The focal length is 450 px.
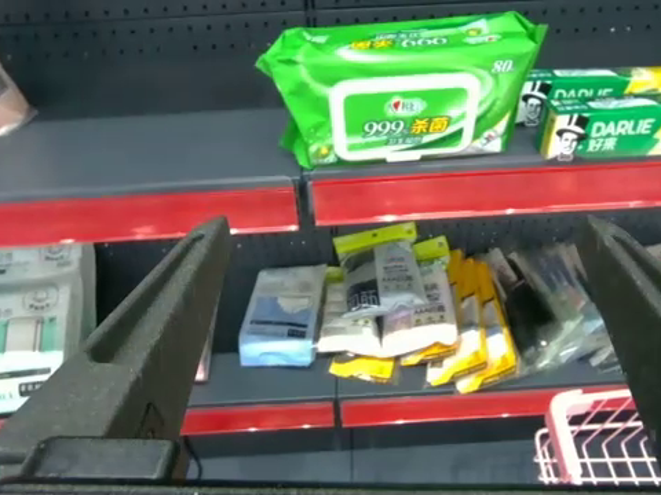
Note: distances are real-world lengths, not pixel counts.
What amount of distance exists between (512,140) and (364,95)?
0.167 metres

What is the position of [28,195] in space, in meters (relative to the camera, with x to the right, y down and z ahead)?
(-0.266, -0.046, 0.419)

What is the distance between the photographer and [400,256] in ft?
2.569

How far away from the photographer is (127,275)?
0.890 meters

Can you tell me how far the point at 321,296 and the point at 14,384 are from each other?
0.488 m

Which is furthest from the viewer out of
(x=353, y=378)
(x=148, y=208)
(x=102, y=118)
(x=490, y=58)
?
(x=353, y=378)

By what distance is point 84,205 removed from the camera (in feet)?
1.360

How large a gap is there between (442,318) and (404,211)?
14.80 inches

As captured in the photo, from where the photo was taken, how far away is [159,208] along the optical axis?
411 mm

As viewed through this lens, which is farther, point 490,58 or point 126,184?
point 126,184

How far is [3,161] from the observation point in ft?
1.530

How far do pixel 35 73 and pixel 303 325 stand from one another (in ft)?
1.691

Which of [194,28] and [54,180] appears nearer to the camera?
[54,180]

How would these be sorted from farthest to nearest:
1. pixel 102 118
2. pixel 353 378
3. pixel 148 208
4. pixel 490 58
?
1. pixel 353 378
2. pixel 102 118
3. pixel 148 208
4. pixel 490 58

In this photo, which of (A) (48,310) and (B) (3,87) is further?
(A) (48,310)

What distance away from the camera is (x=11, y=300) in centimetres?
76.4

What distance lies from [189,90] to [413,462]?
862mm

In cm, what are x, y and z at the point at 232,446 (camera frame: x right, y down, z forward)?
(-21.9, 45.1, 103.6)

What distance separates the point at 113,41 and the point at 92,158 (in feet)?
0.807

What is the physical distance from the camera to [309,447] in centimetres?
101.7

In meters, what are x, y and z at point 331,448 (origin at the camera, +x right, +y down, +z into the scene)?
(0.005, 0.455, 1.013)

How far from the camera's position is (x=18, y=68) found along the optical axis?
620 millimetres

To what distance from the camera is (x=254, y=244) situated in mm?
849
